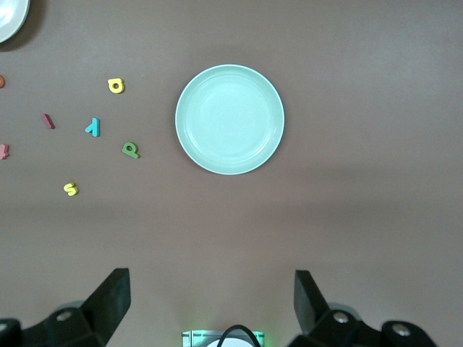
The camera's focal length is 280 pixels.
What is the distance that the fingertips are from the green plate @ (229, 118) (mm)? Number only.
401
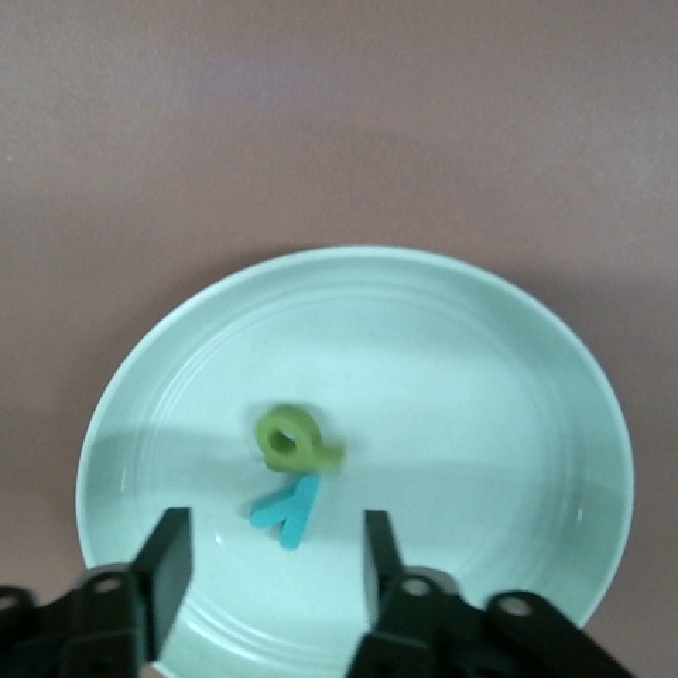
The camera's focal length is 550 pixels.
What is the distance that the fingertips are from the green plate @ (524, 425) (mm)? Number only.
102
